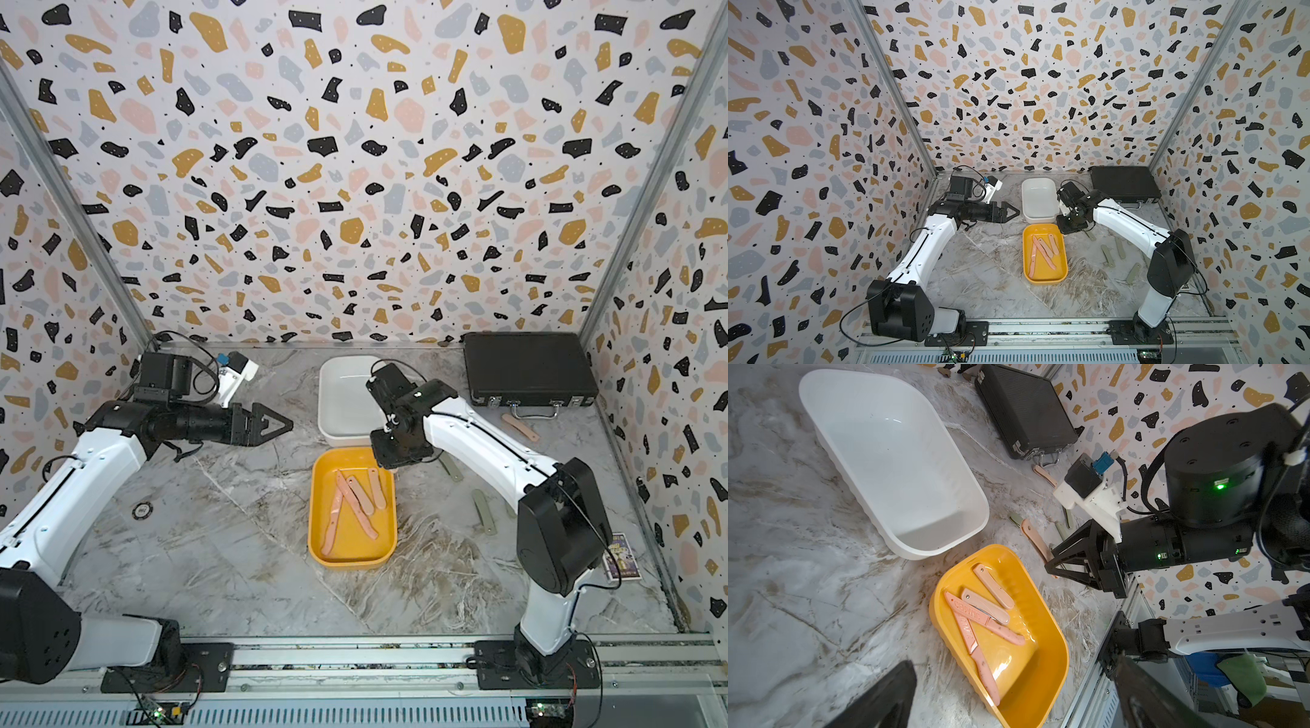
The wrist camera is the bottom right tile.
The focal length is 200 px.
side offset from the jaws to the pink folding fruit knife at <1035, 540> (centimetres; use signs: + is right): 4.4
the white storage box at <892, 458> camera range (centimetres): 32.1
gripper approach offset of the pink folding fruit knife at <1035, 540> (centimetres): 37.1
end effector aim correction toward the white storage box at <892, 458> (centimetres; positive means right and down): -19.4, -6.8
